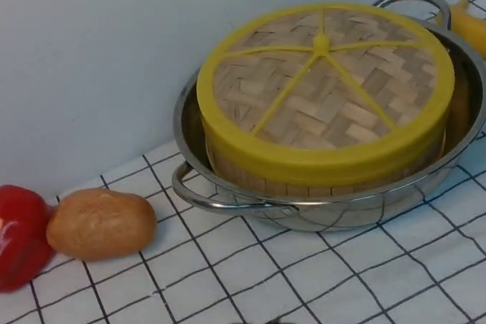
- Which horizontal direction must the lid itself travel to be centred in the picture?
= left
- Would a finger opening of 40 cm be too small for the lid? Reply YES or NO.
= NO
